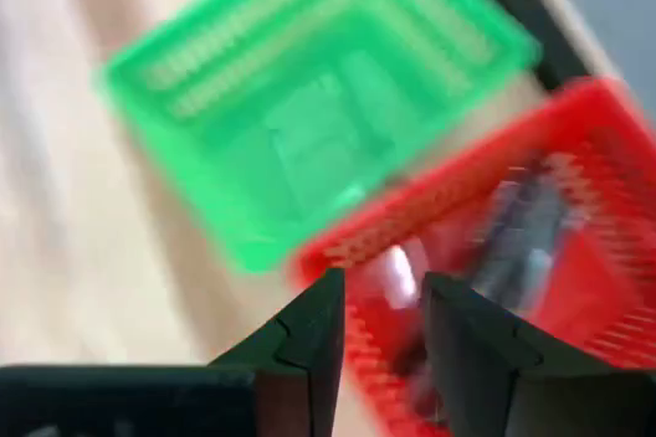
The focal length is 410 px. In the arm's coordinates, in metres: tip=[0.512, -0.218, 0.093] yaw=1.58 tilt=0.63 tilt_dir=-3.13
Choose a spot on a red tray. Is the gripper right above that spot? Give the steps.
Red tray: at (641, 302)
Going straight down, the gripper lands at: (366, 304)
Gap right in the image ≈ 0.130 m
Gap up in the image ≈ 0.000 m
Image right, in the arm's axes = (cos(yaw), sin(yaw)) = (cos(1.58), sin(1.58)) = (-0.009, 1.000)
Image up, in the arm's axes = (-sin(yaw), cos(yaw)) = (-1.000, -0.009)
Move = gap right × image right + gap up × image up = 0.130 × (-0.009, 1.000) + 0.000 × (-1.000, -0.009) = (-0.001, 0.130) m
Goal = tip + move = (0.512, -0.218) + (-0.001, 0.130) = (0.511, -0.088) m
Distance to move = √((-0.001)² + 0.130²) = 0.130 m
Lined up (within 0.02 m)? 0.130 ≥ 0.02, so no
